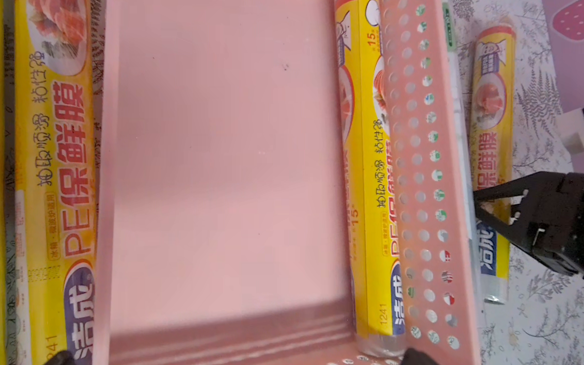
### Let me know the depth of the spot at [472, 150].
I'd estimate 43.0cm.

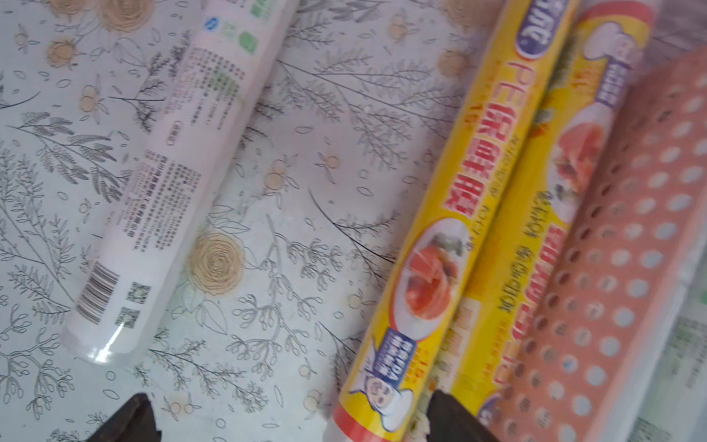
### Let me know the depth of the spot at [541, 369].
I'd estimate 19.8cm.

